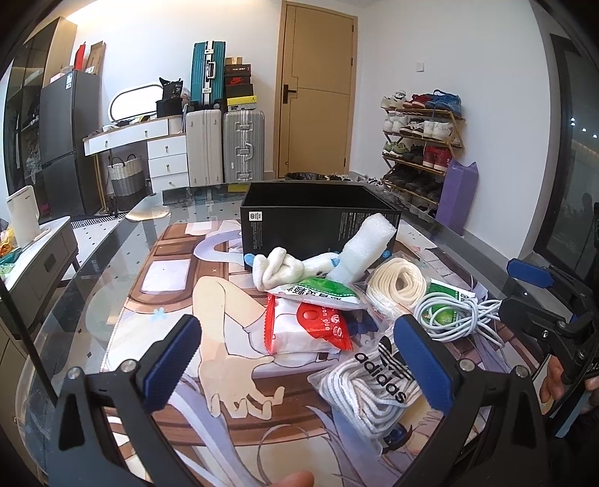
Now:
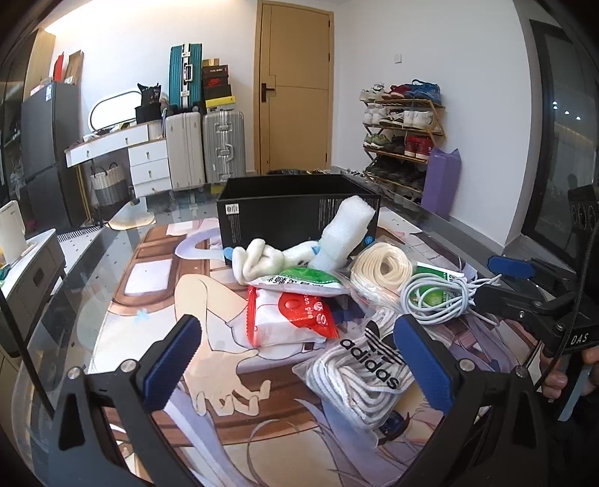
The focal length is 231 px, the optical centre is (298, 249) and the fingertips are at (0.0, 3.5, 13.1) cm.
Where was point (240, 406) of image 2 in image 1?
[253, 410]
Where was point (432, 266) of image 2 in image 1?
[445, 284]
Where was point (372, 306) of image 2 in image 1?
[385, 320]
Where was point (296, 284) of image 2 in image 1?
[315, 295]
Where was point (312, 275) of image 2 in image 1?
[330, 287]
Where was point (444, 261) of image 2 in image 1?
[456, 279]
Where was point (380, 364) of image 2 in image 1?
[390, 378]
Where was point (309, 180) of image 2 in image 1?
[331, 190]
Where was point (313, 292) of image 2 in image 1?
[331, 304]
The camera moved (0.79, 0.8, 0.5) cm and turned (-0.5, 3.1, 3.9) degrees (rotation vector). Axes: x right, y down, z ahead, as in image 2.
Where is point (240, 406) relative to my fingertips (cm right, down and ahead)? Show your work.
Match in image 1: (253, 410)
Lens distortion: too large to triangulate
Depth by eye ≈ 11.6 cm
Right of the camera ≈ -3.6 cm
Down from the camera ≈ 9.8 cm
Offset = (right, down, depth) - fingertips = (-3.6, 9.8, 11.6) - (0.0, 3.5, 13.1) = (-3.6, 6.3, -1.5) cm
Would closing now pinch that exact spot? no
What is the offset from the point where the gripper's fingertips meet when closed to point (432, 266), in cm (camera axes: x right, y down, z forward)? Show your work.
Match in image 1: (445, 284)
Lens distortion: too large to triangulate
Depth by eye ≈ 23.8 cm
Right of the camera ≈ 15.8 cm
Down from the camera ≈ 2.1 cm
Offset = (right, down, depth) - fingertips = (15.8, 2.1, 23.8) - (0.0, 3.5, 13.1) = (15.8, -1.4, 10.7) cm
Would closing now pinch that exact spot? no
